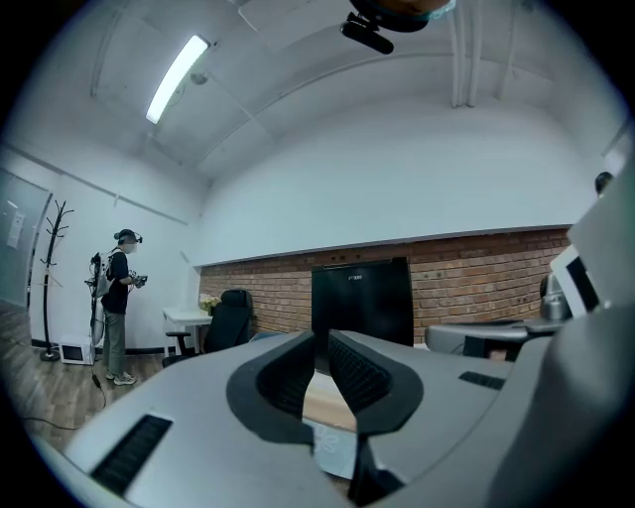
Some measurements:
(1) Which of these two is further from the camera: the spot at x=426, y=169, the spot at x=408, y=284?
Solution: the spot at x=426, y=169
(2) How far is the fridge near x=362, y=304 from me, looking through this camera? No need to be exact.
Solution: about 55 cm
(3) Is the spot at x=249, y=285 in front of the spot at x=323, y=177, as seen from the camera? Return a boolean.
Solution: false
(4) Can you estimate how far the spot at x=425, y=247 is from the fridge near x=362, y=304? No need to be exact.
Solution: about 67 cm
(5) From this vantage point, how far off is the spot at x=422, y=202? No need to be exact.
Solution: about 83 cm
(6) the depth at the spot at x=425, y=247? No need to be exact.
Solution: about 87 cm
(7) How far does the camera sit from the spot at x=196, y=223? No need to be exact.
Solution: about 221 cm
(8) Let me check the distance from the spot at x=249, y=285 to the spot at x=323, y=177. No need to be exact.
Solution: about 131 cm
